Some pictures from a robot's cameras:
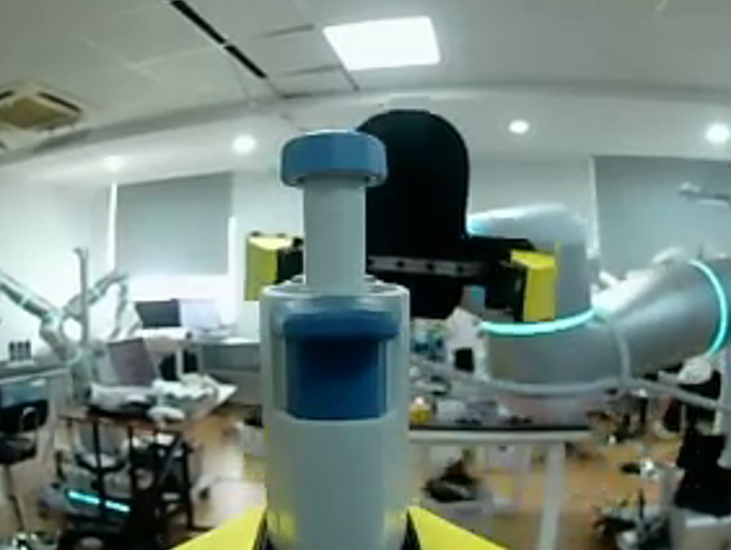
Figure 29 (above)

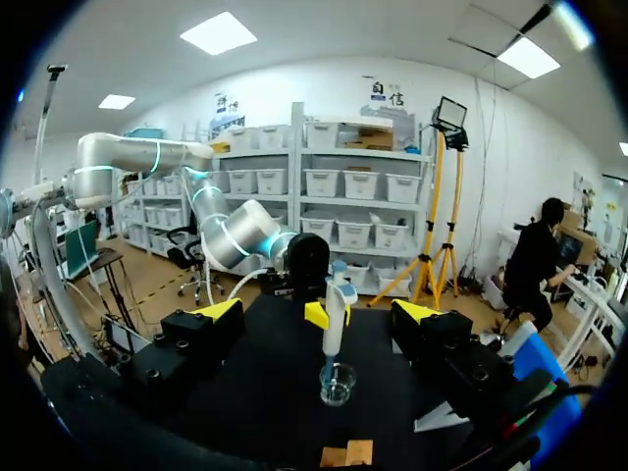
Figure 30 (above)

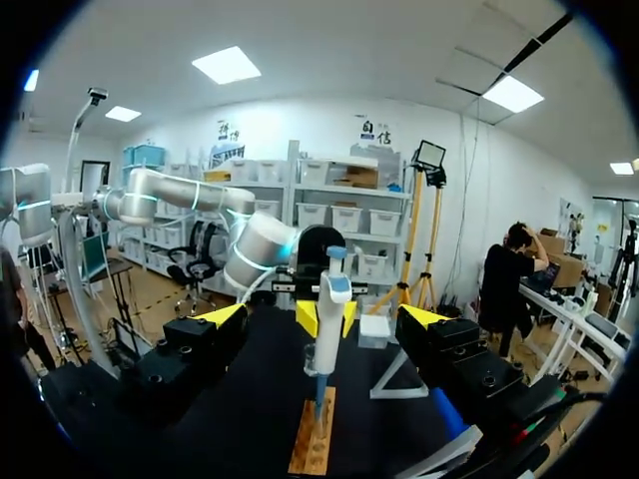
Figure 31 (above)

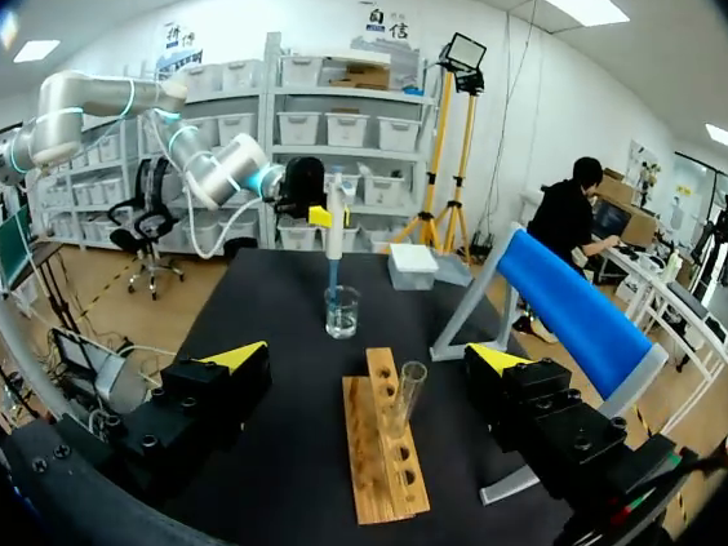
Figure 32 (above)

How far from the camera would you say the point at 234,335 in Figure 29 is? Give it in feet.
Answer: 18.0
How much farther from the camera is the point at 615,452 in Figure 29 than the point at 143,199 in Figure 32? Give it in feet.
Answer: 6.7
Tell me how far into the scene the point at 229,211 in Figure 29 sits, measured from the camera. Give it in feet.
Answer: 18.4
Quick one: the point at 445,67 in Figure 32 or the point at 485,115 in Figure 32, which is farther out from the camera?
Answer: point at 485,115 in Figure 32
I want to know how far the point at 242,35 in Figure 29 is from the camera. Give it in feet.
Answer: 9.4
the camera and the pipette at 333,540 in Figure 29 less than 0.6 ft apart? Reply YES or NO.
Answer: YES.
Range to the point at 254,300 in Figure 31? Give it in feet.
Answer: 6.2
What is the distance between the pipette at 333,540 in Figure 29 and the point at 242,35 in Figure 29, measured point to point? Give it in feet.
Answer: 10.5
